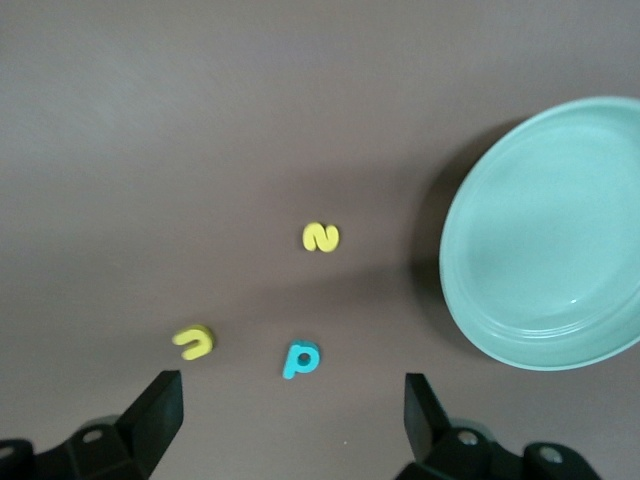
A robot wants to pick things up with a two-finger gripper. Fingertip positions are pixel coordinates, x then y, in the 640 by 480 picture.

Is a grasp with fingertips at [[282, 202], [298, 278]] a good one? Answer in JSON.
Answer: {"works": false, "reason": "misses"}

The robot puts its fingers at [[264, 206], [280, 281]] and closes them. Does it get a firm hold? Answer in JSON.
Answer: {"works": false, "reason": "misses"}

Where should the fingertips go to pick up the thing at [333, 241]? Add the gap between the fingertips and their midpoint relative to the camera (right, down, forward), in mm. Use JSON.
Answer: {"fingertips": [[320, 261], [322, 207]], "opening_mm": 41, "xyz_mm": [-1, -5, 280]}

